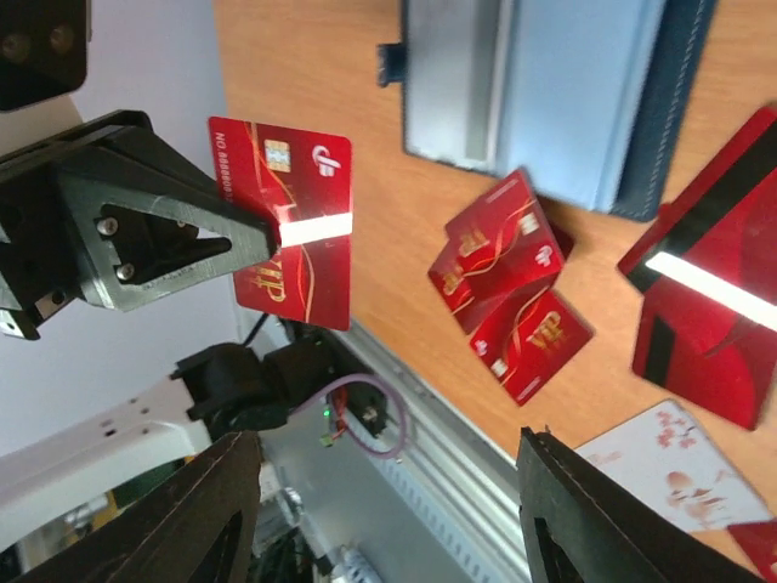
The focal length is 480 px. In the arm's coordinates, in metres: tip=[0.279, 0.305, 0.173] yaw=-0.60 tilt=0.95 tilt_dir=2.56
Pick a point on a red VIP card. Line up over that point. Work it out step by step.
Red VIP card: pixel (287, 175)
Where the gripper would land: (734, 265)
Gap right in the picture ~ -0.100 m
Gap up in the picture ~ 0.033 m
Picture right, in the arm's axes = (cos(yaw), sin(yaw)) = (cos(-0.60), sin(-0.60)) = (0.825, -0.565)
Picture up, in the arm's axes = (-sin(yaw), cos(yaw)) = (0.565, 0.825)
Move = gap right * picture right + gap up * picture up = -0.100 * (0.825, -0.565) + 0.033 * (0.565, 0.825) = (-0.064, 0.084) m
Target = tip + move = (0.279, 0.305) + (-0.064, 0.084) = (0.215, 0.389) m
Distance to move = sqrt((-0.064)**2 + 0.084**2) = 0.106 m
Already lined up (within 0.02 m)? 0.106 >= 0.02, so no
